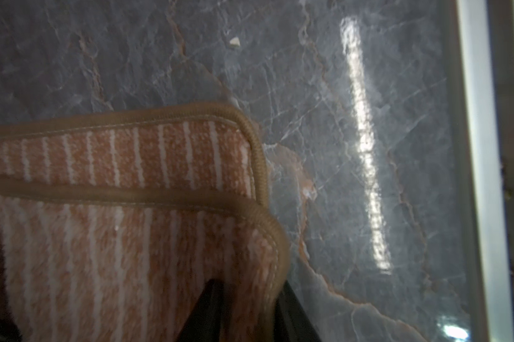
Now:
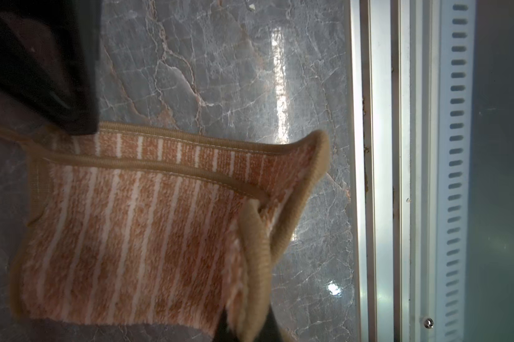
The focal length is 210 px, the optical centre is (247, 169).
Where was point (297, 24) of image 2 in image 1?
[324, 48]
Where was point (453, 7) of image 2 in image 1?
out of view
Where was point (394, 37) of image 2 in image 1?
out of view
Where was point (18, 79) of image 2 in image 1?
moved
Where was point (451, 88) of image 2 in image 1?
out of view
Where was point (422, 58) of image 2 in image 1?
out of view
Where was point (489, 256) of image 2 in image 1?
out of view
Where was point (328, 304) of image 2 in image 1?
out of view
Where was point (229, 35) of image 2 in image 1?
[202, 98]
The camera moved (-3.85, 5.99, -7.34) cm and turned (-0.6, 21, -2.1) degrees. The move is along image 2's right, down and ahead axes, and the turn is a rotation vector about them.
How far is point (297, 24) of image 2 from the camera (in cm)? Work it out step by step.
Match in image 1: (324, 48)
Lens distortion: small, but non-square pixels can throw off triangulation
Depth by eye: about 16.2 cm
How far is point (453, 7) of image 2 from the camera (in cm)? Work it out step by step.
Match in image 1: out of view, so can't triangulate
Depth by eye: about 18.6 cm
